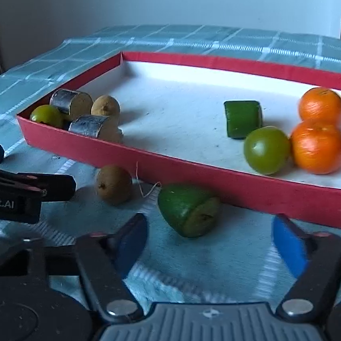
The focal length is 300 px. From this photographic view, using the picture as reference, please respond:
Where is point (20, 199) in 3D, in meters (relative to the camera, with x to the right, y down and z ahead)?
(-0.080, 0.016, 0.144)

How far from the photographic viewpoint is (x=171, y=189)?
0.178 meters

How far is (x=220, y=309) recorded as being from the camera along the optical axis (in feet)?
0.189

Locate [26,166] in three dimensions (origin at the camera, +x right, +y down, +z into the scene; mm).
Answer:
(-134, -1, 256)

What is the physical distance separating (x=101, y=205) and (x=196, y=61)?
8.68 inches

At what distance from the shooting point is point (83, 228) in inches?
7.59

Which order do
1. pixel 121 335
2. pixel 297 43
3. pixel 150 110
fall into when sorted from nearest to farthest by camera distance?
pixel 121 335
pixel 150 110
pixel 297 43

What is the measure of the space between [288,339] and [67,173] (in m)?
0.226

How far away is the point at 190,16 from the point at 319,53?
0.498m

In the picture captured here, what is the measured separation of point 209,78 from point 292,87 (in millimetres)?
99

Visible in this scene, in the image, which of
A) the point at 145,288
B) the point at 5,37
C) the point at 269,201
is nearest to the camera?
the point at 145,288

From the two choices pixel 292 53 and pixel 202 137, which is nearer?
pixel 202 137

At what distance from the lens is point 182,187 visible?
0.580ft

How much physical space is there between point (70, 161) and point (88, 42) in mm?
457

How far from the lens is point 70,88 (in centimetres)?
32.2

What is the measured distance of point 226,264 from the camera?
161 millimetres

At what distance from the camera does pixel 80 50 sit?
0.563 meters

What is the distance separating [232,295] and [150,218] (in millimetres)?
77

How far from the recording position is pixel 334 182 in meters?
0.195

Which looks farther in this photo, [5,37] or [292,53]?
[5,37]

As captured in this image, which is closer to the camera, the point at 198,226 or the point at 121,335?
the point at 121,335

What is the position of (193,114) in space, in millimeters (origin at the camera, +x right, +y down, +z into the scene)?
(22, -54, 291)

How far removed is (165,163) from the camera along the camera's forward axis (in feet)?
0.626
